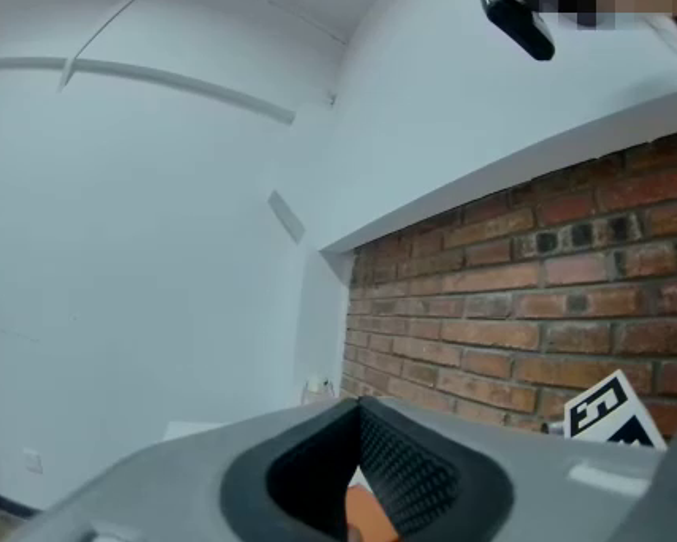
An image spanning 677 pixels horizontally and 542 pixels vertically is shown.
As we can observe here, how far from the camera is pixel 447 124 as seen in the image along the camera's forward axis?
0.443 meters

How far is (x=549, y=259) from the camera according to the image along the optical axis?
0.345 meters

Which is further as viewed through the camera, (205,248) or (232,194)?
(232,194)

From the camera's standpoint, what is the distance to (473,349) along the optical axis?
45.1 cm

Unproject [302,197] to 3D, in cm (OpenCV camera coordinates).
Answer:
(-15.4, -30.8, 98.2)

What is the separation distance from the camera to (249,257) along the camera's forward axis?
3.193ft

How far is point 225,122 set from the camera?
39.19 inches

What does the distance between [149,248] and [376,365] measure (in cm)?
93.1

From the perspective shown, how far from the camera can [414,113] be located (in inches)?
21.89

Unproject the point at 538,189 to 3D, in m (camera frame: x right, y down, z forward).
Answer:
(0.398, -0.173, 0.380)

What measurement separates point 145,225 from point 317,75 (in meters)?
1.259

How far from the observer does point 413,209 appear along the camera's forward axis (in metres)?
0.554

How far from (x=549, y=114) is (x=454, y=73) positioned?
1.013ft

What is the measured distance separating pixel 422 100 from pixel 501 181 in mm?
328

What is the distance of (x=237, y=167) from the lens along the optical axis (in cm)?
99.8

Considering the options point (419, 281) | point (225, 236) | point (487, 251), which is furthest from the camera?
point (225, 236)

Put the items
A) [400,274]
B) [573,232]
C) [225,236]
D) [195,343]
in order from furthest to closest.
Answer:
[225,236]
[195,343]
[400,274]
[573,232]

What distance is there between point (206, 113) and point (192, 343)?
101.6 centimetres

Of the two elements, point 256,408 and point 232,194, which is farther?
point 232,194

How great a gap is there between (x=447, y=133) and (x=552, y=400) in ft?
1.810

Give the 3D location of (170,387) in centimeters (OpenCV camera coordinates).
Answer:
(-63.9, 42.5, 75.0)

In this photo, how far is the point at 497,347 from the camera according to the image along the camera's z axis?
403 mm

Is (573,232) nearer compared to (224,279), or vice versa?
(573,232)
